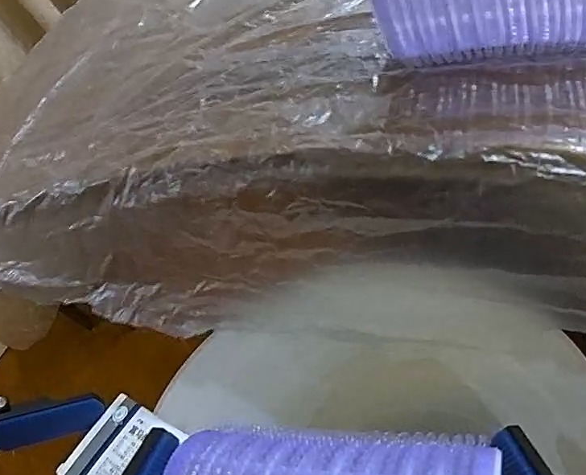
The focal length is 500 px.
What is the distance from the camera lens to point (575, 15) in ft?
0.33

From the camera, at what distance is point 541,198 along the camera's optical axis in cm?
10.4

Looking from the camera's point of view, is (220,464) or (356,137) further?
(356,137)

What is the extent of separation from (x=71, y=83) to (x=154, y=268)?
15.3cm

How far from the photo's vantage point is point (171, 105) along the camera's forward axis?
181 millimetres

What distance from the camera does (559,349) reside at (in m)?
0.21

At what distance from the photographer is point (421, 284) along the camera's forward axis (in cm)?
13.3

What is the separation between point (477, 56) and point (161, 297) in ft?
0.44

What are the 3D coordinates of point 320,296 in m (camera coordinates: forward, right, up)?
(0.151, 0.008, -0.018)

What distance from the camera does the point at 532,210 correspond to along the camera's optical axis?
10.7 cm

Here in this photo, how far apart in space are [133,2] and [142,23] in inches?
2.57

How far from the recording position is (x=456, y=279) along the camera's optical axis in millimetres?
127

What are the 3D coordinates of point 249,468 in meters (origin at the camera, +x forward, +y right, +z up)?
(0.092, -0.010, -0.046)

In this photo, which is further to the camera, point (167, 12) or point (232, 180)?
point (167, 12)

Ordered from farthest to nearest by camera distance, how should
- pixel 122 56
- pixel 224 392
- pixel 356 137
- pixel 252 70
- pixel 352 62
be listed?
pixel 224 392 > pixel 122 56 > pixel 252 70 > pixel 352 62 > pixel 356 137

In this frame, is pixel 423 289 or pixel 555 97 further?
pixel 423 289

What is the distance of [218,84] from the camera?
17.5 centimetres

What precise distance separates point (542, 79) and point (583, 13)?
0.074 ft

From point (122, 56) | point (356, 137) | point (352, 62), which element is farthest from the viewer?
point (122, 56)

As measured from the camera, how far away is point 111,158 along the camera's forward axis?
6.94 inches

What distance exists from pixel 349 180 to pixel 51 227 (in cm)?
12.9

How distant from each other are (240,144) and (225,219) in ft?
0.08

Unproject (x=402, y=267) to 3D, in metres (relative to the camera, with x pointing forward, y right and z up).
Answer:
(0.134, 0.030, -0.008)
